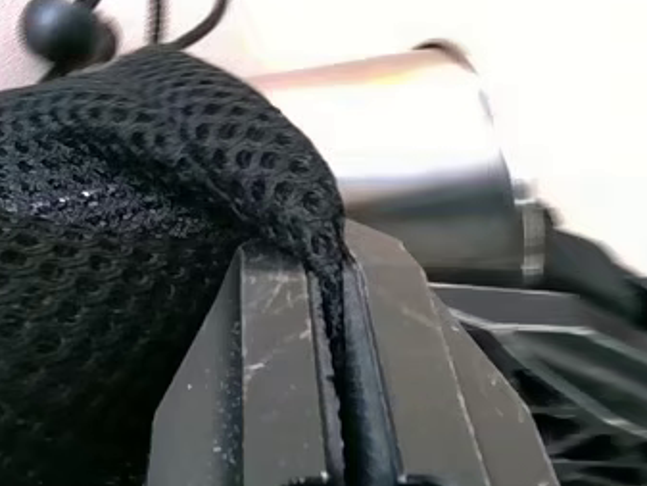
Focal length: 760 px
### How much distance lies between the surface at (646, 448) and the surface at (386, 133), point to point in cm?
6.7

### The surface at (450, 198) or the surface at (100, 244), which one's closer?
surface at (100, 244)

### Give the depth of the surface at (646, 448) relative to the camera. (in cm)
13.1

### Give me the range from the camera to the surface at (532, 369). (in cm)
12.1

### How far does the surface at (525, 342) lie from the point of view of this shot in cm?
12.0

